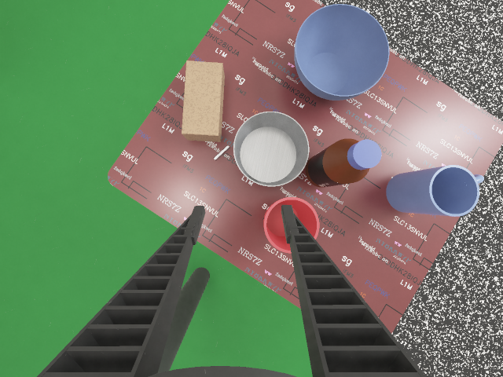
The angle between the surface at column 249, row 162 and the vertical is 90 deg.
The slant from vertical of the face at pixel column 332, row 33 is 34 deg.
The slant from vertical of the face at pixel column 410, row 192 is 0 deg.
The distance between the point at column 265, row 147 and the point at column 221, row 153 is 3 inches.
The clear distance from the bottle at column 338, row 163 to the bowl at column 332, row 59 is 3 inches.
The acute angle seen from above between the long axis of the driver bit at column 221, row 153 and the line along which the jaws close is 43 deg.
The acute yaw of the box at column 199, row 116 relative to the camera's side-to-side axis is 87 deg.
